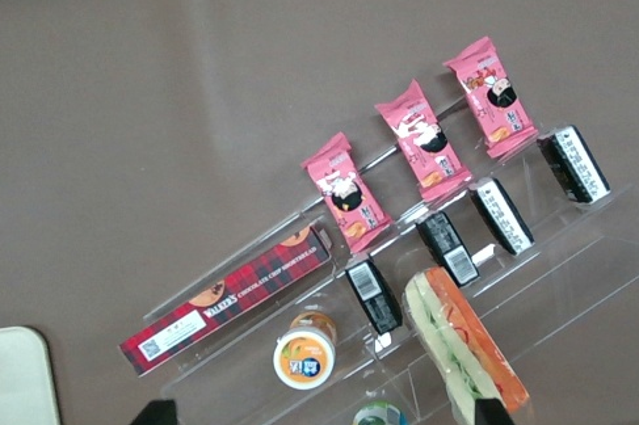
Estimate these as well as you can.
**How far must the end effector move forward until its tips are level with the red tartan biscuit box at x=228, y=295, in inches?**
Depth-wise, along the approach, the red tartan biscuit box lies in front of the fingers by 13.9 in.

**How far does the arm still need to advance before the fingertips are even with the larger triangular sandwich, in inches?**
The approach depth from the fingertips to the larger triangular sandwich is about 9.6 in.

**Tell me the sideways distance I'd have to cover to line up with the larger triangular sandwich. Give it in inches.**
The arm's lateral step to align the jaws with the larger triangular sandwich is 3.5 in to the right.

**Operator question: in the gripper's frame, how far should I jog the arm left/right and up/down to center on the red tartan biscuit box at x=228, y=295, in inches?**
The sideways and vertical offset from the gripper's axis to the red tartan biscuit box at x=228, y=295 is 5.0 in to the left and 2.3 in down.

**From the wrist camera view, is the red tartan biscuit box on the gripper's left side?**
yes

